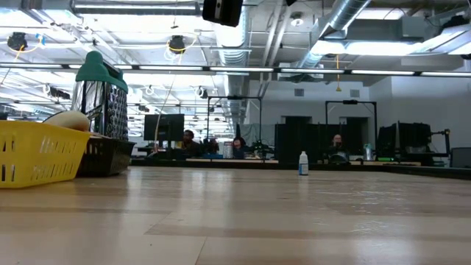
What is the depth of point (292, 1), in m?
0.360
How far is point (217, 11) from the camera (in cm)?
30.1
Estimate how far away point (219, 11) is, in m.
0.298
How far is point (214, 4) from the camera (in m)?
0.318
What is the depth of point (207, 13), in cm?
32.0
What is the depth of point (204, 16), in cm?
31.8
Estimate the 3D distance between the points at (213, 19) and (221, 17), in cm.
1.0
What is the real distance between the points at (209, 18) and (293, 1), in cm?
14.1
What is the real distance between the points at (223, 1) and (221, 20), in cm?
2.7
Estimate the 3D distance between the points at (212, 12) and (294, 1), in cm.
12.9
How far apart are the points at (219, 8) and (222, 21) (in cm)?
2.2
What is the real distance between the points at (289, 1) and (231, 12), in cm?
13.4
